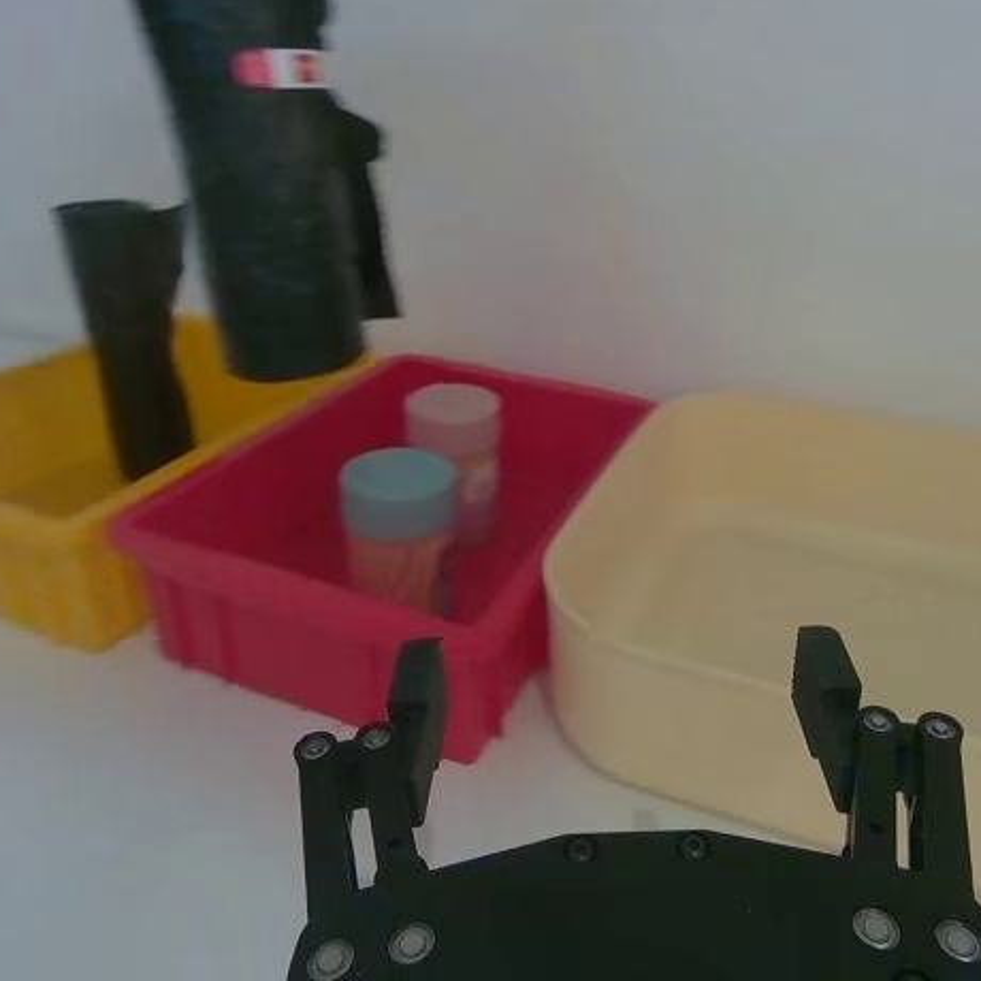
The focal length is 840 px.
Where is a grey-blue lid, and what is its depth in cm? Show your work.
Location: (397, 489)
Edges: (342, 493), (453, 493)
Apparent size = 453 − 342 = 111 px
True size ≈ 4.5 cm
Distance = focal length × true size / apparent size = 840 × 4.5 / 111 = 34.1 cm
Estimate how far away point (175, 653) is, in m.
0.357
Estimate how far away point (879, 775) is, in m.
0.133
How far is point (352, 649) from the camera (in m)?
0.313
